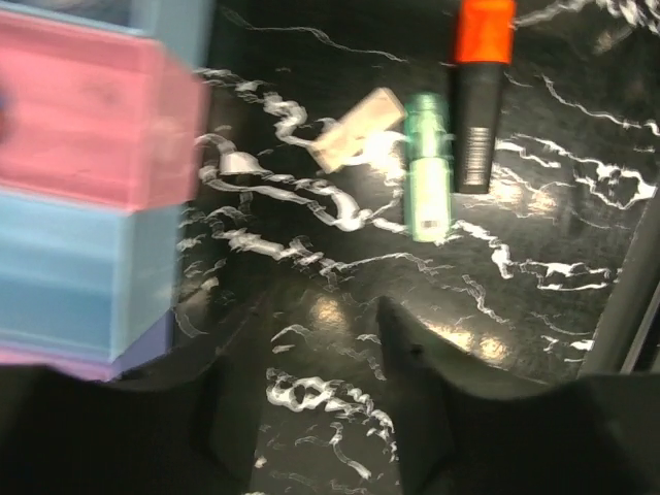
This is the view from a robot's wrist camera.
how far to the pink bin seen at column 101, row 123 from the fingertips Measured from the fingertips, the pink bin seen at column 101, row 123 is 19.1 centimeters away.
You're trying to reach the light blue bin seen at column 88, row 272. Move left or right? The lateral correction needed for the light blue bin seen at column 88, row 272 is to the left.
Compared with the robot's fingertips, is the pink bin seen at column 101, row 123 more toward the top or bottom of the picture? The pink bin seen at column 101, row 123 is closer to the top edge than the robot's fingertips.
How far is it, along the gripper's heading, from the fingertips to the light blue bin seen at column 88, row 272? The approach-axis offset between the TCP and the light blue bin seen at column 88, row 272 is 7.4 centimeters.
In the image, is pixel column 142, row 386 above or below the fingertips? Pixel column 142, row 386 appears below the fingertips in the image.
